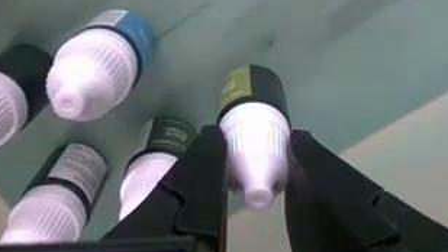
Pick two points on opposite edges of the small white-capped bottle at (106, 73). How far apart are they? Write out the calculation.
Actual span ≈ 1.7 cm
Opposite edges: (75, 36), (126, 97)
Span in the image = √((126 − 75)² + (97 − 36)²) = 80 px
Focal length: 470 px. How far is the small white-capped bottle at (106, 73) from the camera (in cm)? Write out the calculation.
Distance from the camera = focal length × actual span ÷ span in the image = 470 × 1.7 ÷ 80 = 10.0 cm
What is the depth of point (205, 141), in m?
0.096
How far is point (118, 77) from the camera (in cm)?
10.0
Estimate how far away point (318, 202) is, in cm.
7.6
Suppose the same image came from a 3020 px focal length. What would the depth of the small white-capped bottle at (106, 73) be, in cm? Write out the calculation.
Distance from the camera = focal length × actual span ÷ span in the image = 3020 × 1.7 ÷ 80 = 64.2 cm
